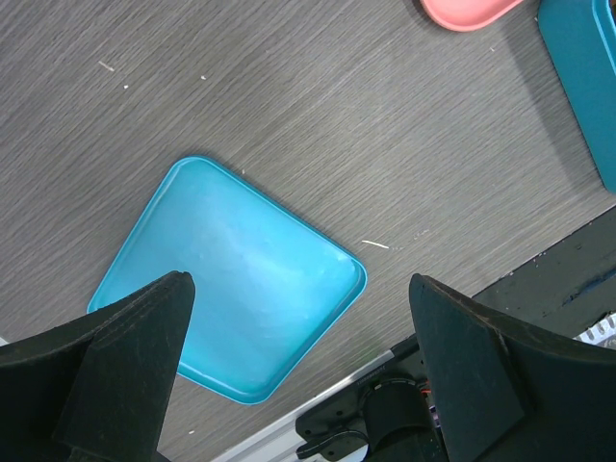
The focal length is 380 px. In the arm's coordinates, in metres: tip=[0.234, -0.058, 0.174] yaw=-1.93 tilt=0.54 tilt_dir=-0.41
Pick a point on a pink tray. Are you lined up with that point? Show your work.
Pink tray: at (456, 14)
Spot straight below the gripper: (296, 189)
Gap right in the image: about 0.111 m
Gap up in the image: about 0.124 m
Image right, in the arm's axes = (cos(yaw), sin(yaw)) = (cos(-1.93), sin(-1.93)) = (-0.352, -0.936)
Image up, in the arm's axes = (-sin(yaw), cos(yaw)) = (0.936, -0.352)
Move = gap right * image right + gap up * image up = 0.111 * (-0.352, -0.936) + 0.124 * (0.936, -0.352) = (0.077, -0.148) m
New position = tip + move = (0.234, -0.058) + (0.077, -0.148) = (0.311, -0.206) m
Distance to move = sqrt(0.077^2 + (-0.148)^2) = 0.167 m
Lined up (within 0.02 m)? 0.167 >= 0.02, so no
